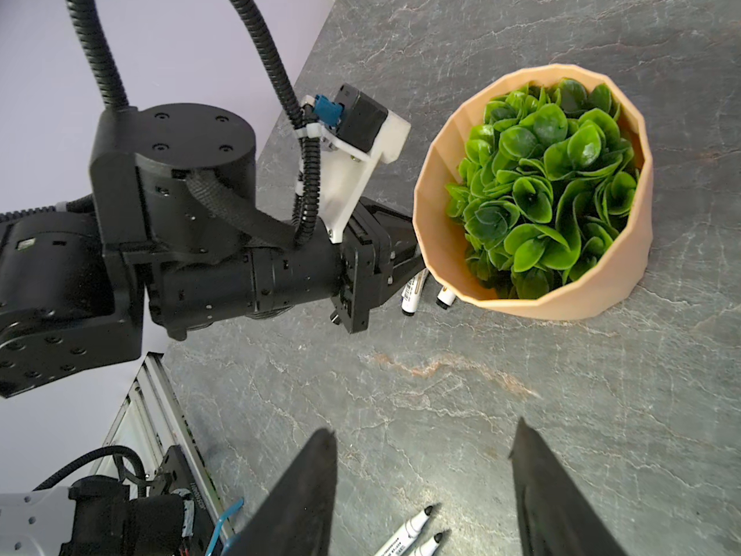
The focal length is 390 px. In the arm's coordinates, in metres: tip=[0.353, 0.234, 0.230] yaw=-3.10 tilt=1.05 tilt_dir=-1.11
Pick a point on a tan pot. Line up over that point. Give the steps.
Tan pot: pixel (577, 294)
Where the gripper would land: (615, 435)
Error right in the image ≈ 0.017 m, ignoring height (the point only appears left of the landing spot because of the viewpoint)
Error up in the image ≈ 0.058 m
Image right, in the arm's axes = (cos(yaw), sin(yaw)) = (cos(-3.10), sin(-3.10)) = (-0.999, -0.042)
Image up, in the arm's axes = (-sin(yaw), cos(yaw)) = (0.042, -0.999)
Move = error right × image right + error up × image up = 0.017 × (-0.999, -0.042) + 0.058 × (0.042, -0.999) = (-0.015, -0.059) m
Goal = tip + move = (0.353, 0.234) + (-0.015, -0.059) = (0.338, 0.175) m
Length of the move = √((-0.015)² + (-0.059)²) = 0.061 m
Lined up before moving (within 0.02 m)? 0.061 ≥ 0.02, so no
